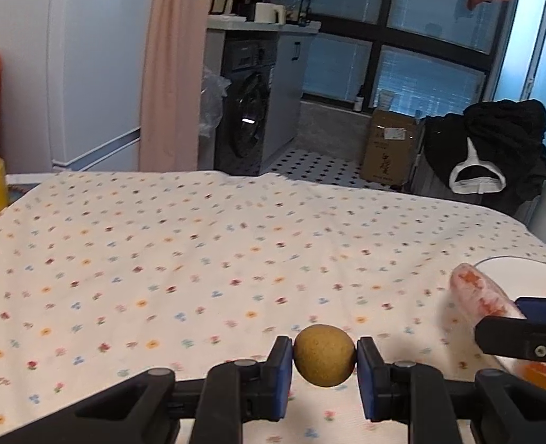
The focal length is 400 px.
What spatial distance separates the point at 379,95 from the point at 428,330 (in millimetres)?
2611

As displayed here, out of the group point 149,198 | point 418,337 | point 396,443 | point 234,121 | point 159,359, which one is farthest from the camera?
point 234,121

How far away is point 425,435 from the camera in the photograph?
0.204ft

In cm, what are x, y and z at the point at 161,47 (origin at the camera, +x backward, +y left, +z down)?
(-105.5, 33.9, -51.4)

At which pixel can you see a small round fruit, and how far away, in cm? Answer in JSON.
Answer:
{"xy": [322, 361], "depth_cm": 13.9}

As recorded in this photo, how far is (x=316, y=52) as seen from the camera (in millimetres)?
2663

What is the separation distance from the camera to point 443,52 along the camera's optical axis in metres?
2.326

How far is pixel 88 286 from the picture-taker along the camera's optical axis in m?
0.292

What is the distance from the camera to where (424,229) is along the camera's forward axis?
0.450 meters

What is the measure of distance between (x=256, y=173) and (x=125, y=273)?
1.880 meters

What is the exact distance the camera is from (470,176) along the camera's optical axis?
1107mm

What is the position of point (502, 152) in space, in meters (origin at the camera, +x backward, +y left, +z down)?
(-1.047, -0.689, -0.227)

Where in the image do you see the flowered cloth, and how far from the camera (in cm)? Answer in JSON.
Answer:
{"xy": [171, 271], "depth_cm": 32.3}

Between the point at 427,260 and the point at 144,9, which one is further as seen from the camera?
the point at 144,9

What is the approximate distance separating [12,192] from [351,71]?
2.594m

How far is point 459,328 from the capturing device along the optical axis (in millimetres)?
293

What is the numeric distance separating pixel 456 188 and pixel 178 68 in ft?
3.076

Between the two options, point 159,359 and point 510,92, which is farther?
point 510,92

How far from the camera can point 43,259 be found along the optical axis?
313 millimetres
